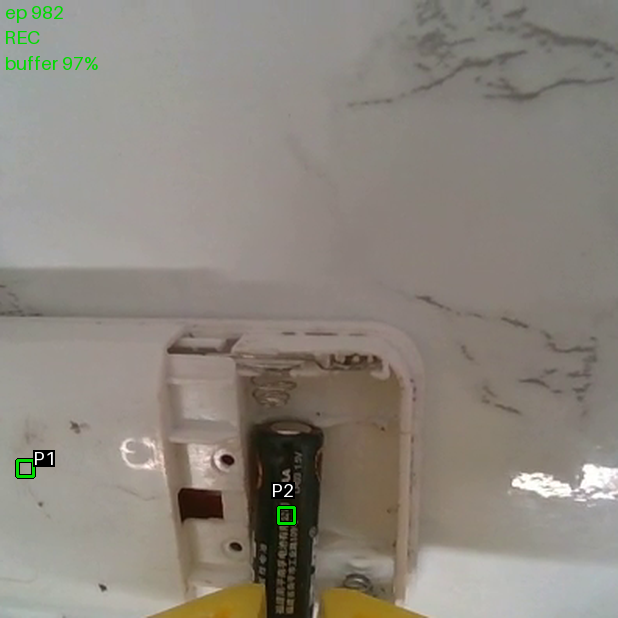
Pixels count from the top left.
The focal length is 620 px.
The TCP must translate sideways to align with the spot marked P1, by 1.7 inches left.
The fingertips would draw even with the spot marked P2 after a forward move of 0.2 inches.
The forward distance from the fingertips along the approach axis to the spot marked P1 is 0.5 inches.
